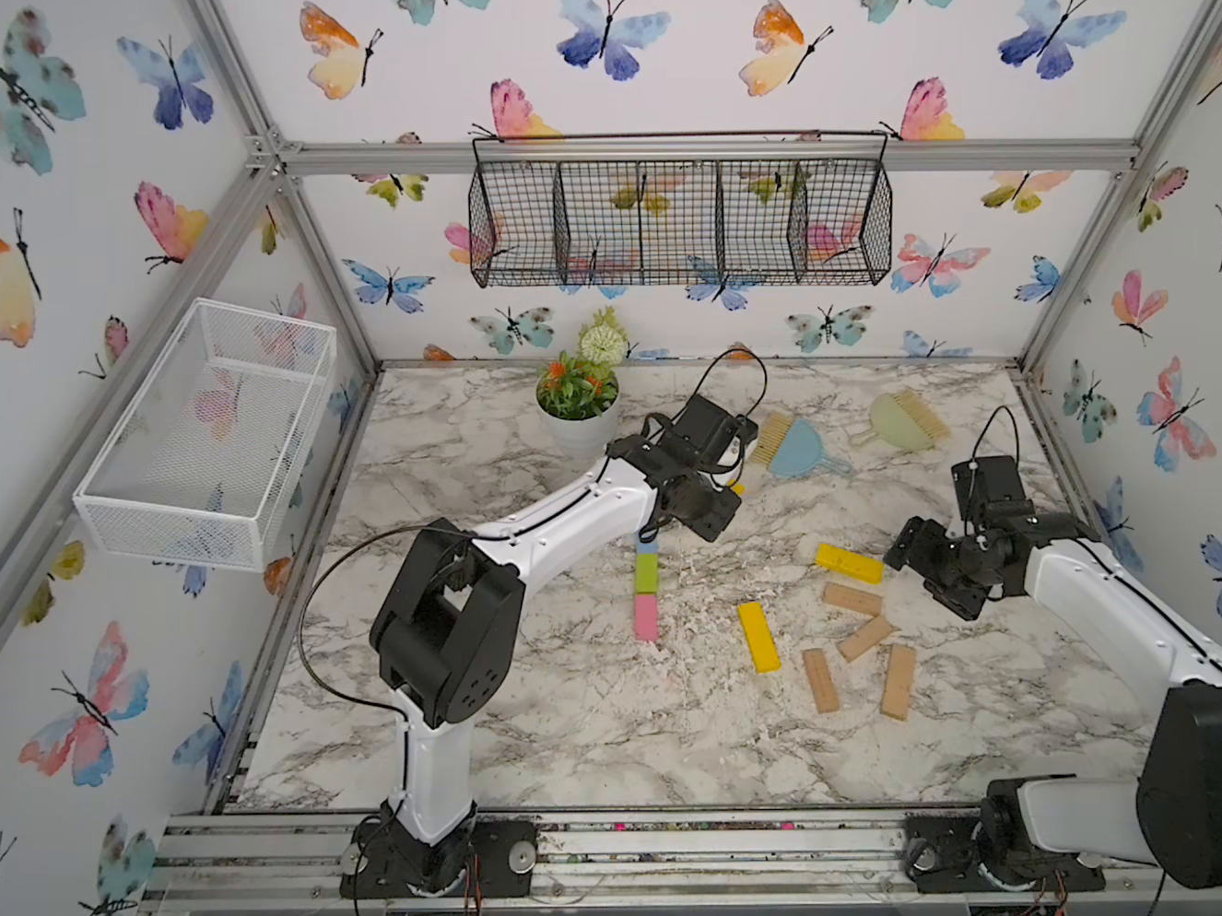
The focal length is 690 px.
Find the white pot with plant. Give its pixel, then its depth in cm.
(577, 391), 97.2 cm
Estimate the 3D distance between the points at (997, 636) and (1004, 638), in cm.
0.8
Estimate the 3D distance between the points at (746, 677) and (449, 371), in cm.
73.1
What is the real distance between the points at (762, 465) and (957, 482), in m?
0.38
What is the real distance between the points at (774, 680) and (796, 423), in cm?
42.4
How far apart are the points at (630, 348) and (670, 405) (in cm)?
15.0
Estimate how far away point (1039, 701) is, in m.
0.86
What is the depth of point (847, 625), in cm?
92.9
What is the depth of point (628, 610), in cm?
93.8
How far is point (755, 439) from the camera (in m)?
0.85
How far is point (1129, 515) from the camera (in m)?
1.02
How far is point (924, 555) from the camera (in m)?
0.80
